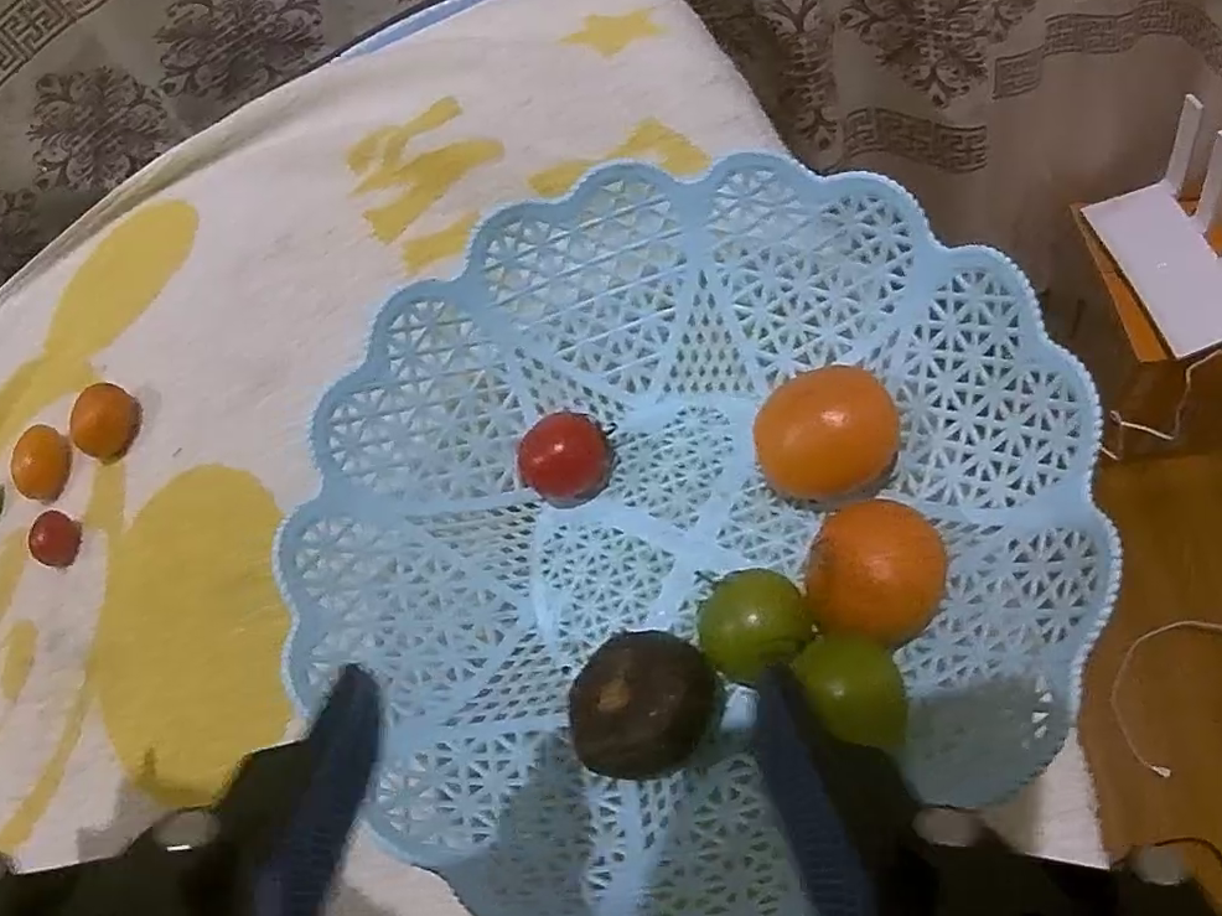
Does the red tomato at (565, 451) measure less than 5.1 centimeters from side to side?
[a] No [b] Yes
[b] Yes
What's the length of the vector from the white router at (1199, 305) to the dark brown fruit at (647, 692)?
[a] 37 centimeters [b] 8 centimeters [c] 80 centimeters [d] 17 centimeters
[c] 80 centimeters
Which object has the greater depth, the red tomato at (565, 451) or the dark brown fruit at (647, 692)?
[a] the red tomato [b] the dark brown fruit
[a] the red tomato
